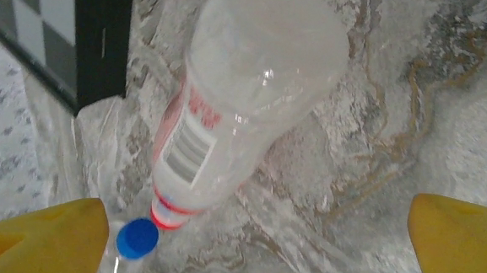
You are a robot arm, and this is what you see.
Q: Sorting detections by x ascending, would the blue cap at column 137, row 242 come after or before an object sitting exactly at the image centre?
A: before
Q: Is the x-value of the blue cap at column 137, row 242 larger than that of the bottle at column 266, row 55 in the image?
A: no
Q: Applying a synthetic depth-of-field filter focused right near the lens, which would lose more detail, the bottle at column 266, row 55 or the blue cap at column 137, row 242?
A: the blue cap
